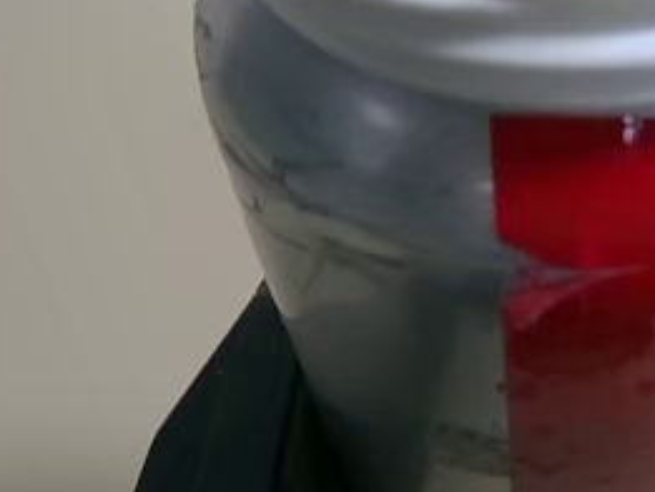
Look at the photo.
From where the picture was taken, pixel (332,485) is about 96 mm away.
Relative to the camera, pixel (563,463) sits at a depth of 73 mm.
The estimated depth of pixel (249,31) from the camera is 62 mm.
